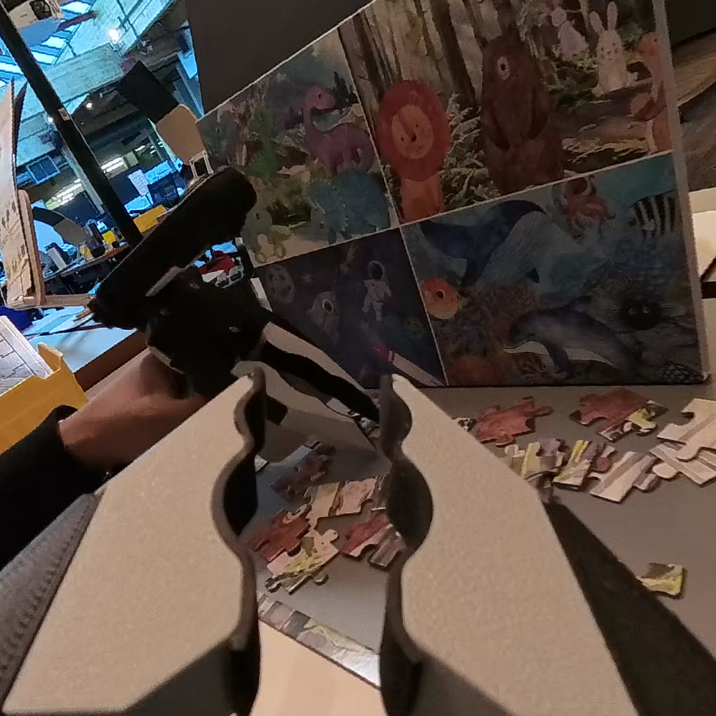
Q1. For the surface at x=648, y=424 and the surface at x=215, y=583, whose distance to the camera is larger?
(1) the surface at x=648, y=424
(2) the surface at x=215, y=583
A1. (1) the surface at x=648, y=424

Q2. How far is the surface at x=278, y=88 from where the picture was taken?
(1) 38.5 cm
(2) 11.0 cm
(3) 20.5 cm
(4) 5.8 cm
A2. (1) 38.5 cm

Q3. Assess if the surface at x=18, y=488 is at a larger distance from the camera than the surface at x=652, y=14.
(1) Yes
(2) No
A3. (1) Yes

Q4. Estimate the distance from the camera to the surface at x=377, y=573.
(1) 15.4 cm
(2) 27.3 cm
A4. (2) 27.3 cm

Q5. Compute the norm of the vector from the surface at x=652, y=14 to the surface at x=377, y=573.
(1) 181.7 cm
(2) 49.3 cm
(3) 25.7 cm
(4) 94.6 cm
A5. (3) 25.7 cm

